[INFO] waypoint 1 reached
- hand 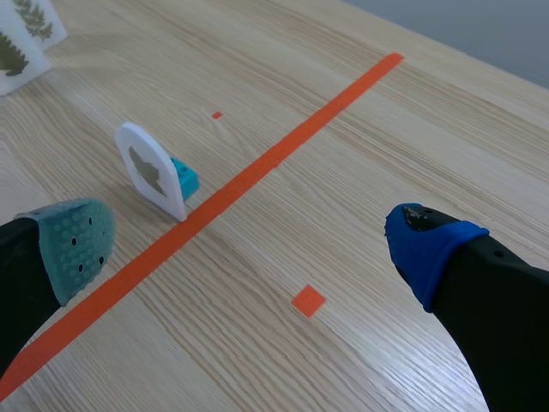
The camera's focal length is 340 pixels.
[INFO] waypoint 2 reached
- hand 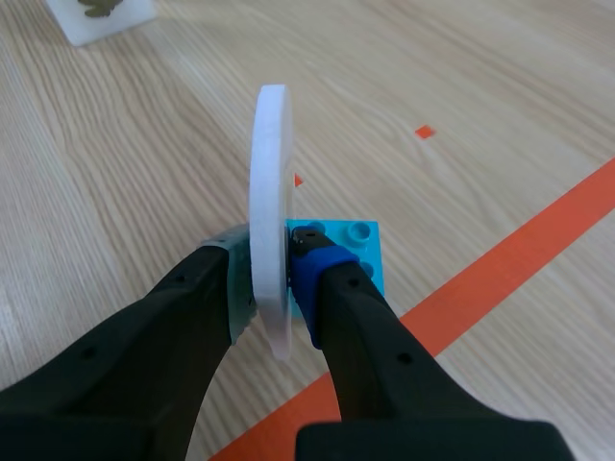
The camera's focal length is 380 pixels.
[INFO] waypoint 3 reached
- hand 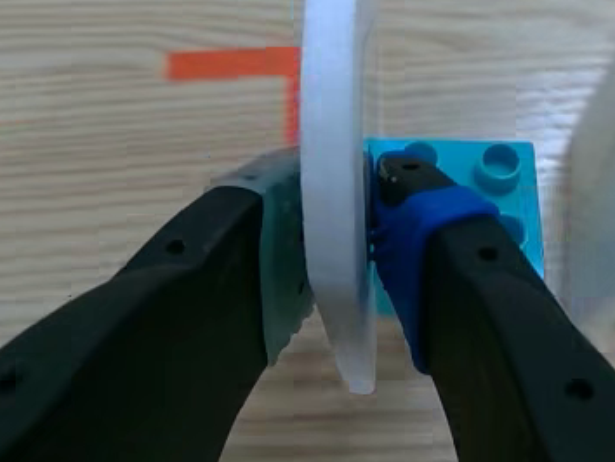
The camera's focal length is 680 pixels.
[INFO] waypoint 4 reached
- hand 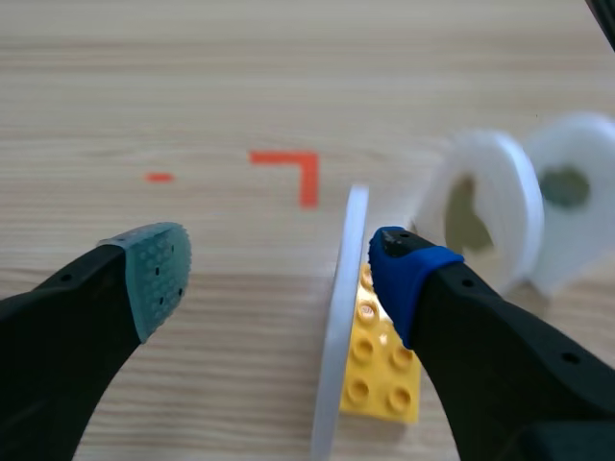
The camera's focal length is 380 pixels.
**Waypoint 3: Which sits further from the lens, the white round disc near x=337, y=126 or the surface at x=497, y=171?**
surface at x=497, y=171

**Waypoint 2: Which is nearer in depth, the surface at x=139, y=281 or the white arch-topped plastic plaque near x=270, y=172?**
white arch-topped plastic plaque near x=270, y=172

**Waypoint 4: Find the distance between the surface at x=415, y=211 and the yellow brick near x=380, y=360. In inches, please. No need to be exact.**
4

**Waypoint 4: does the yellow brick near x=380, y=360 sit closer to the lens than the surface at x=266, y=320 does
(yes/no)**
yes

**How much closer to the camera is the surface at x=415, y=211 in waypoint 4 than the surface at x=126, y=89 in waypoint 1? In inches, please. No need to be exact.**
6

